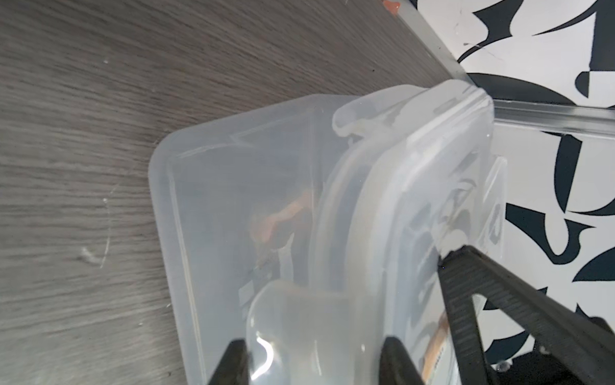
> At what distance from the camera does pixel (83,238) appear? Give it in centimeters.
14.2 cm
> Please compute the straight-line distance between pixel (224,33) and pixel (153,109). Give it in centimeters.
5.2 cm
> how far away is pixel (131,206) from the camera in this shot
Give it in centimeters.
15.4 cm
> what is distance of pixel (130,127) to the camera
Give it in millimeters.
145 mm
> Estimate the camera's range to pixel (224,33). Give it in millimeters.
169 mm
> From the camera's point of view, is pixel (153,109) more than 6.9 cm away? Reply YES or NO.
YES
